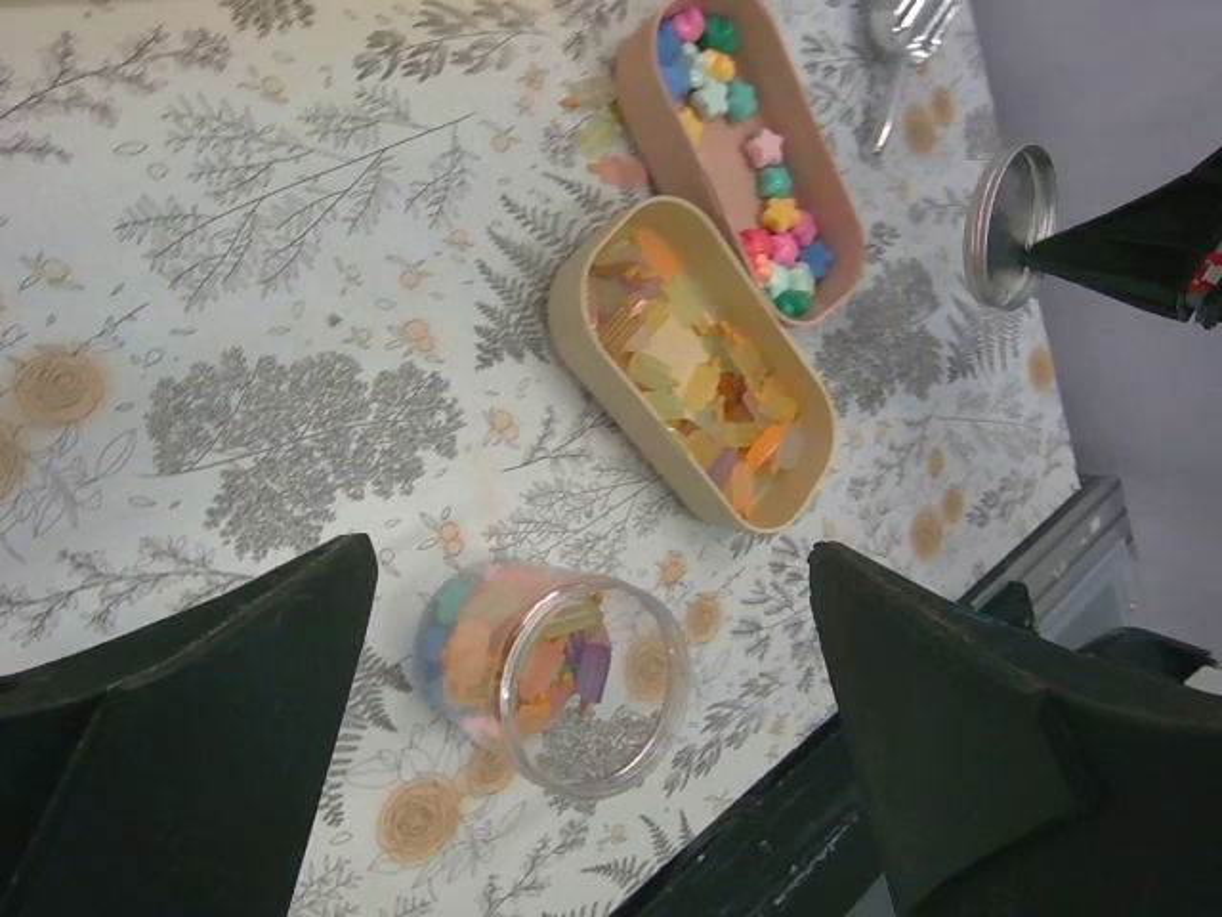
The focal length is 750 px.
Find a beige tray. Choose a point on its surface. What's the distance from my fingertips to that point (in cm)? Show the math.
Where the fingertips would meet: at (589, 556), depth: about 14.9 cm
Beige tray: at (673, 218), depth: about 39.3 cm
Forward = object depth - fingertip depth = 39.3 - 14.9 = 24.4 cm
Right of the fingertips: about 4.2 cm
Down from the fingertips: about -14.7 cm
Straight-line distance = sqrt(forward^2 + right^2 + down^2) = sqrt(24.4^2 + 4.2^2 + (-14.7)^2) = 28.8 cm
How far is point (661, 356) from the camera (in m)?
0.416
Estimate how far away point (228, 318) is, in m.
0.308
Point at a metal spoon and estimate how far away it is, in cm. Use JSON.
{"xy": [909, 29], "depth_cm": 55.3}
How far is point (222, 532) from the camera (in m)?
0.305
